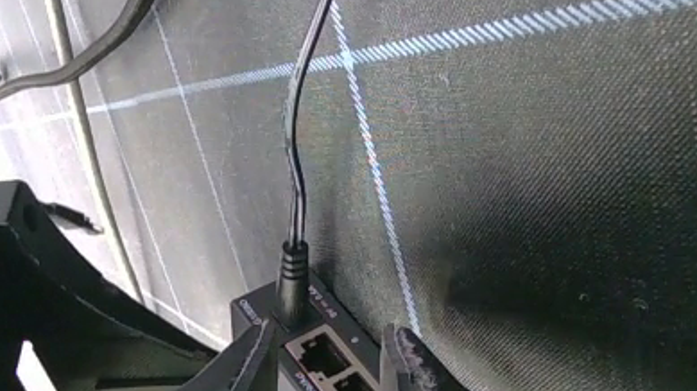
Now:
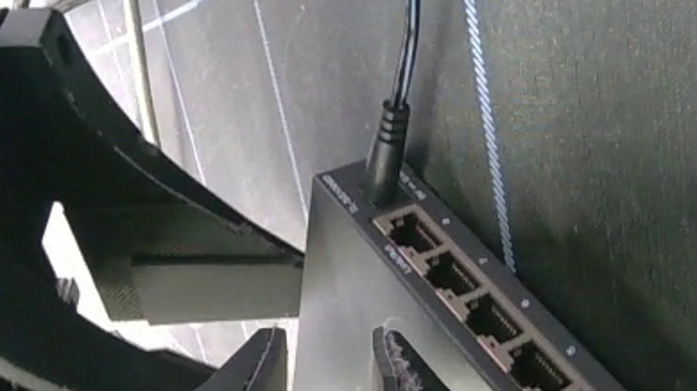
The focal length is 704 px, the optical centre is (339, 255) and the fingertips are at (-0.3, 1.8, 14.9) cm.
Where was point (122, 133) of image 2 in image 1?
[83, 279]
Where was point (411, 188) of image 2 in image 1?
[323, 306]
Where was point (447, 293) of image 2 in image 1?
out of view
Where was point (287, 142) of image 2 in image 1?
[231, 246]
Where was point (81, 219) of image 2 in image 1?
[48, 352]
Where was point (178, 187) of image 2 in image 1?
[135, 323]
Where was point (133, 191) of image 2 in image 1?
[95, 330]
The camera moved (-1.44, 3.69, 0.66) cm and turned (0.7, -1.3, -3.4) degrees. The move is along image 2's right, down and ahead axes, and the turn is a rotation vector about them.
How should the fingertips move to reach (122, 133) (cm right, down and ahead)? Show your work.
Same point in image 1: (83, 279)
Lens distortion: small
With the camera's turn undone = (83, 279) rotated by (-0.7, 1.3, 3.4) degrees = (100, 273)
Disparity in y = 273 - 133 = 140 px
Pixels from centre = 273 - 255 = 18 px
Depth = (focal length * move down - pixels from centre * move ahead) / disparity = (704 * 3.69 - 18 * 0.66) / 140 = (2597.76 - 11.88) / 140 = 2585.88 / 140 = 18.5 cm
Right of the camera = (x - centre x) * depth / focal length = (122 - 339) * 18.5 / 704 = -5.7 cm
Down from the camera = (y - centre y) * depth / focal length = (133 - 255) * 18.5 / 704 = -3.2 cm
From the fingertips = (right, down, depth) - fingertips = (-5.7, -3.2, 18.5) - (-0.3, 1.8, 14.9) = (-5.4, -5.0, 3.6) cm
Between the fingers? no
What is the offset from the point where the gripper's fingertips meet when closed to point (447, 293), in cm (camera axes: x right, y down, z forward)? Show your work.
Same point in image 1: out of view, so can't triangulate
Depth ≈ 15.4 cm
Right of the camera = (x - centre x) * depth / focal length = (447 - 339) * 15.4 / 704 = 2.4 cm
Down from the camera = (y - centre y) * depth / focal length = (293 - 255) * 15.4 / 704 = 0.8 cm
From the fingertips = (right, down, depth) - fingertips = (2.4, 0.8, 15.4) - (-0.3, 1.8, 14.9) = (2.7, -1.0, 0.5) cm
Between the fingers? maybe
